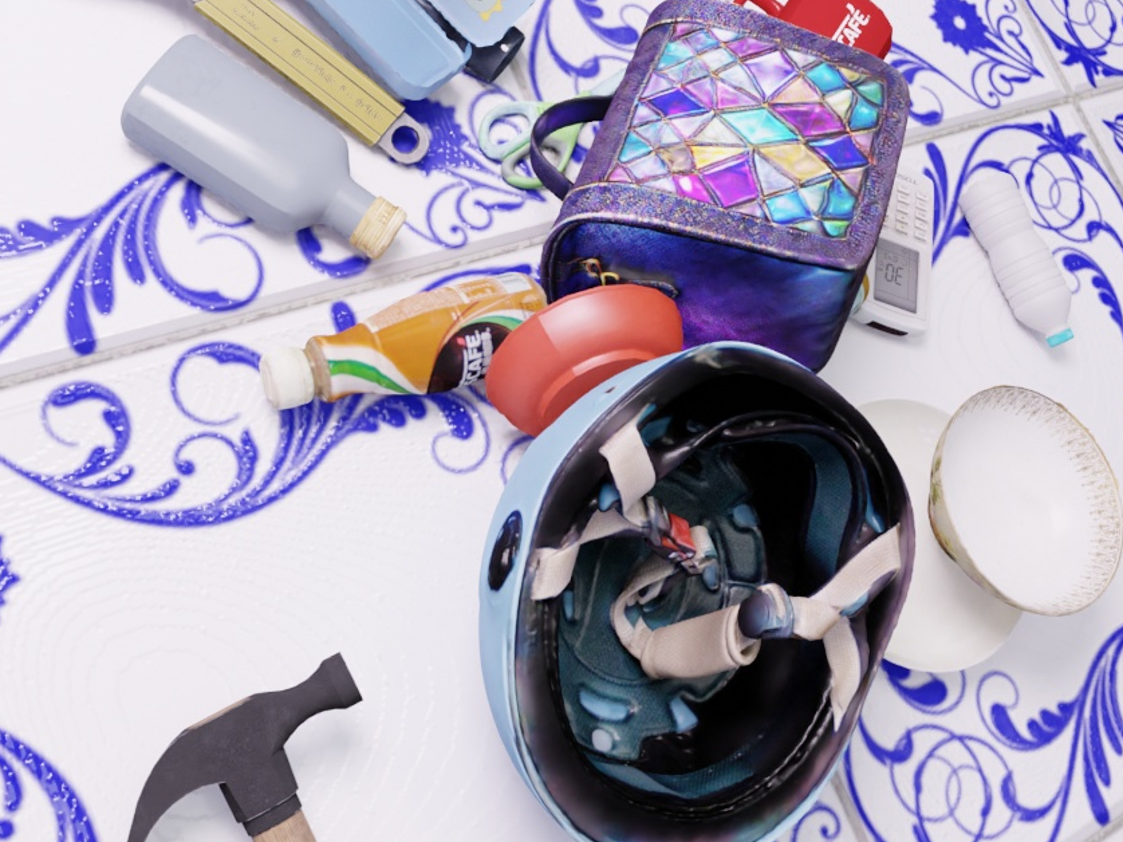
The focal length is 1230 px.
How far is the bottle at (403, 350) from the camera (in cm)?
70.3
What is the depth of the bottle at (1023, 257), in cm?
93.2
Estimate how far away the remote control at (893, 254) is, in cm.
89.8
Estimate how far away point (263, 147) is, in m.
0.69
